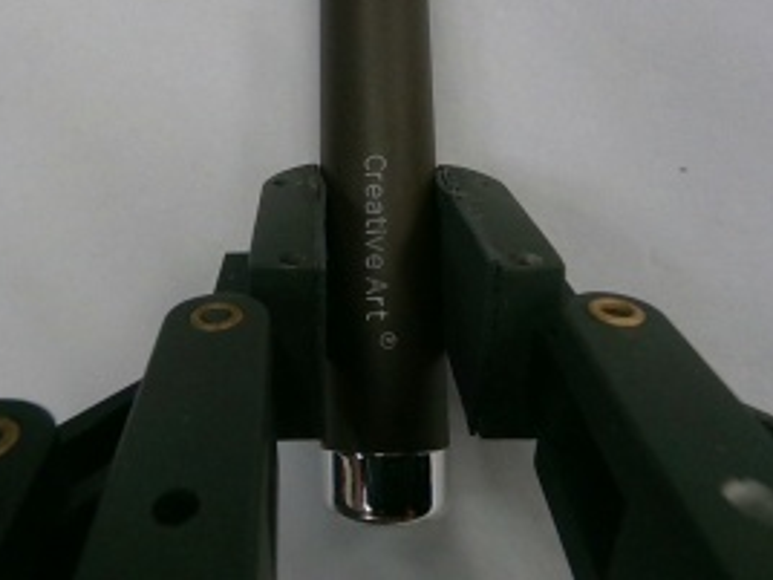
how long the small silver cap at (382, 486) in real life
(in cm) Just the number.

1.5

